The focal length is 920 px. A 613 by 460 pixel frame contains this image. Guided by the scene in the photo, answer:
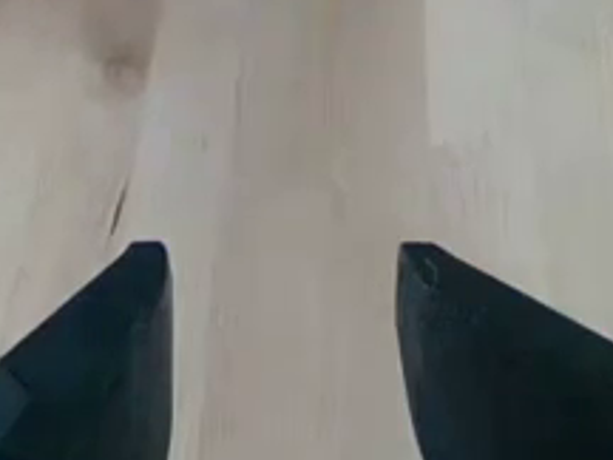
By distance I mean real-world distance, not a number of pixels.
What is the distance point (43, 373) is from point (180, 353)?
0.329 m

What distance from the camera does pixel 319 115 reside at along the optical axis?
0.450m

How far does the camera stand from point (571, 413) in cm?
7.4

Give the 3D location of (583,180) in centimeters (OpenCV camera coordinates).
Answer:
(12.2, -2.3, 42.5)

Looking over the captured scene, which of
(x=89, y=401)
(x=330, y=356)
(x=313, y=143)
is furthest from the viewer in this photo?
(x=313, y=143)

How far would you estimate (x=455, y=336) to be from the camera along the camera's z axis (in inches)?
3.76

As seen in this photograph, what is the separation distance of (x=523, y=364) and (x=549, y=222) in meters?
0.346

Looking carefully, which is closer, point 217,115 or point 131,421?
point 131,421

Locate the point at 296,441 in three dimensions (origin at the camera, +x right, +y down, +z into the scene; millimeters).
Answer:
(-5, 83, 376)

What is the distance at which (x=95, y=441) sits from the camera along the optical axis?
63mm

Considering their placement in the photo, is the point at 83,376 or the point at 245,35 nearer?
the point at 83,376

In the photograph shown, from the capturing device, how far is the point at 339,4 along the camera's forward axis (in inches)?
19.00

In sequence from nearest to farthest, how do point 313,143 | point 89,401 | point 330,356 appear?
1. point 89,401
2. point 330,356
3. point 313,143

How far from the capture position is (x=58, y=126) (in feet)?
1.495

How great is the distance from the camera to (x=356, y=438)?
1.234 feet

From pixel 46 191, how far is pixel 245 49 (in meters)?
0.125

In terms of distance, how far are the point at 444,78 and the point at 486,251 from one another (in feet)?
0.312

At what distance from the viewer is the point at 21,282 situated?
0.416 meters

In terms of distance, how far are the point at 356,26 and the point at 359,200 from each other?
10.3 cm

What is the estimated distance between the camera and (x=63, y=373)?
71mm

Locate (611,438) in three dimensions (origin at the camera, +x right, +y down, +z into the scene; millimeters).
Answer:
(21, 14, 69)

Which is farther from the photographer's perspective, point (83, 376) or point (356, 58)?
point (356, 58)

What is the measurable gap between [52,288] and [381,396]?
0.502ft
